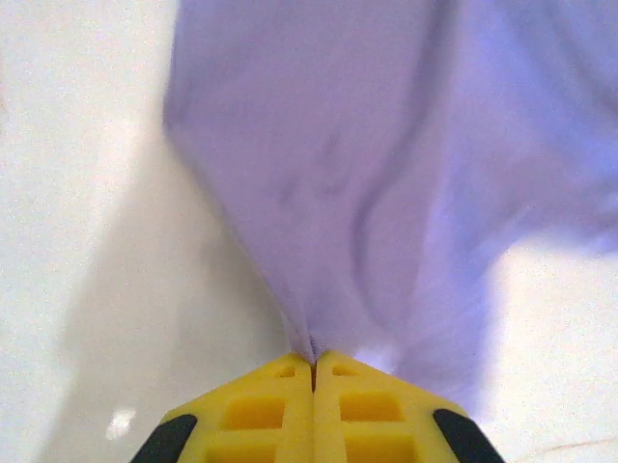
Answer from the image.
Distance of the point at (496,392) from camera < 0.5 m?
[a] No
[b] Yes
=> [b] Yes
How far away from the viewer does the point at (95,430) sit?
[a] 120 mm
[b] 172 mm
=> [b] 172 mm
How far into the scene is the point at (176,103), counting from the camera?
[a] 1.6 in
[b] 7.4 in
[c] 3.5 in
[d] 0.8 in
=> [b] 7.4 in
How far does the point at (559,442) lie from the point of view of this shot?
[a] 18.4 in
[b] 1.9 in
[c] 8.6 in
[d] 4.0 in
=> [c] 8.6 in
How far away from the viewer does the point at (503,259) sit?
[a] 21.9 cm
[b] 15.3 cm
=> [a] 21.9 cm
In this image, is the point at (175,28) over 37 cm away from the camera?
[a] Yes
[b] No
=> [b] No
